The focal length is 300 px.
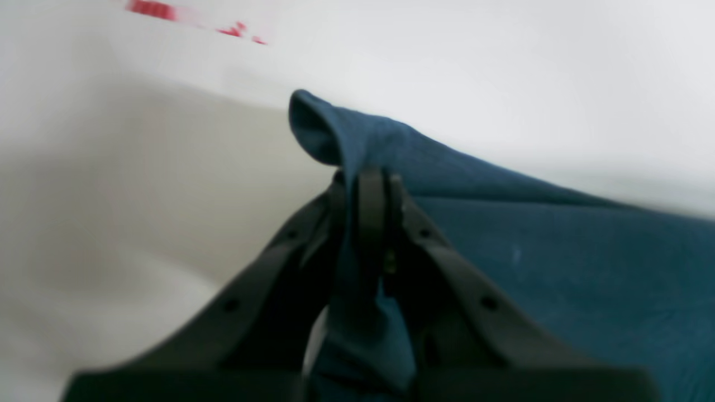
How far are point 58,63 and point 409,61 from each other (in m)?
0.20

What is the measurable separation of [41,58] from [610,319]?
339 millimetres

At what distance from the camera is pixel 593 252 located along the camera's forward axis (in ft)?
0.49

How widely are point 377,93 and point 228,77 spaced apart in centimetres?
8.6

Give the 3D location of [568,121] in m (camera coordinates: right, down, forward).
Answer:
(0.121, -0.049, 0.178)

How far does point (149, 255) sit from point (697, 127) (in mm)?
327

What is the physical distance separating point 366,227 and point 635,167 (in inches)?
7.12

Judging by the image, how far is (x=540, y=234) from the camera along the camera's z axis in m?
0.15

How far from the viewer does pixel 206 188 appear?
0.17 meters

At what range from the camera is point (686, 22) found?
186 mm

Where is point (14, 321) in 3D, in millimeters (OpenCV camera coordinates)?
(-184, 62, 155)

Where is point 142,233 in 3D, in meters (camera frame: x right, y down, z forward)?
(-0.120, 0.016, 0.163)

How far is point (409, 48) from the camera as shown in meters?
0.18

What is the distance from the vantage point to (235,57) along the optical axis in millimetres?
174

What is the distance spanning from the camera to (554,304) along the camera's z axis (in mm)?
149

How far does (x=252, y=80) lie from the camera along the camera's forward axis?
0.568 feet

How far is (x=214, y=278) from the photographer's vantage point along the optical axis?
162 millimetres

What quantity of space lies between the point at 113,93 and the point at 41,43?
0.06 meters
